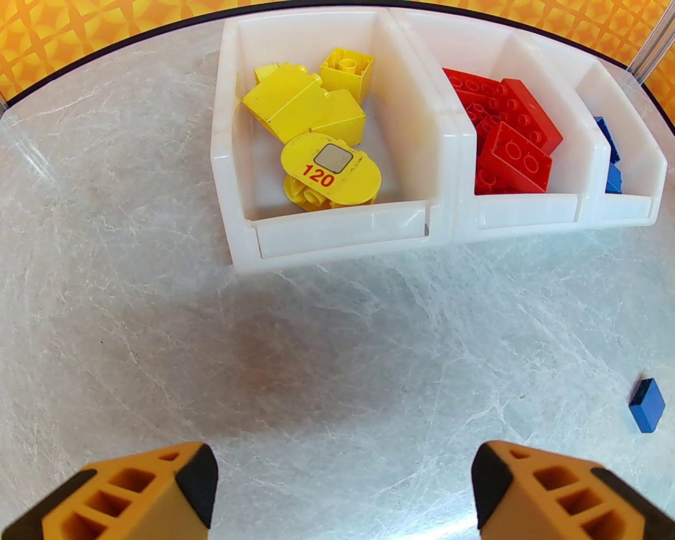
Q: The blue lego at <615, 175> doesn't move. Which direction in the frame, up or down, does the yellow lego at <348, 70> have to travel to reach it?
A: Down.
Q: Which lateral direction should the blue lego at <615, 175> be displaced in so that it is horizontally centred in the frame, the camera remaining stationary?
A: Left.
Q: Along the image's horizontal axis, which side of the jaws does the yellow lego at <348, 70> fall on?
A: Right.
